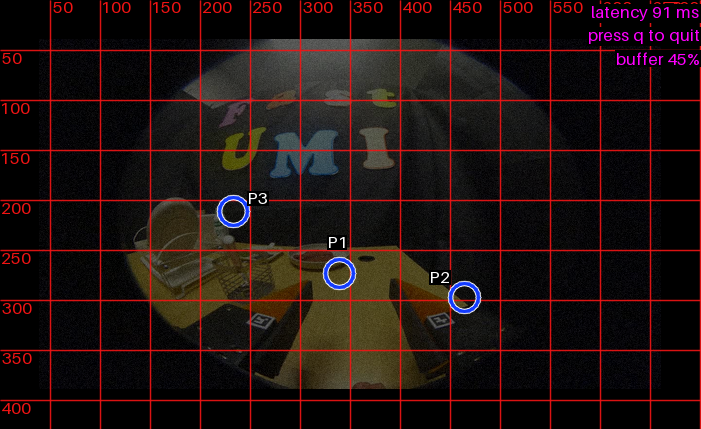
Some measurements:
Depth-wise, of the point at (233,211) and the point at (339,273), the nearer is the point at (339,273).
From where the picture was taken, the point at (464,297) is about 0.523 meters away.
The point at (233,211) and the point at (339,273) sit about 0.706 meters from each other.
